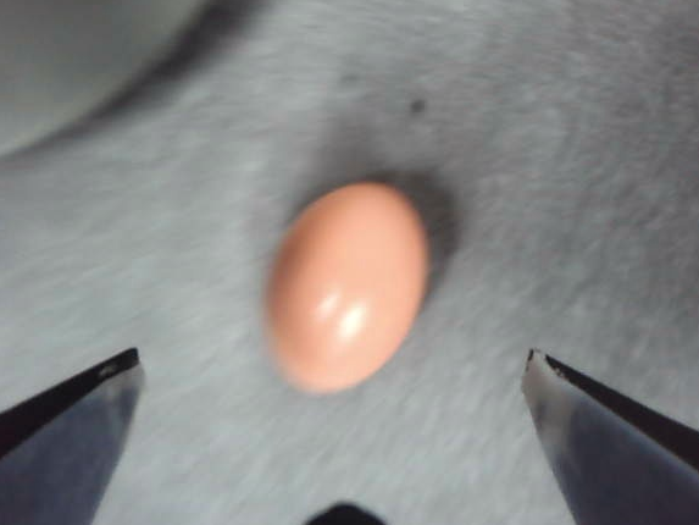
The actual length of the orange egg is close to 6.1cm.
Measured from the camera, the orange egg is 14.2cm away.
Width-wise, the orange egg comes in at 4.1cm.
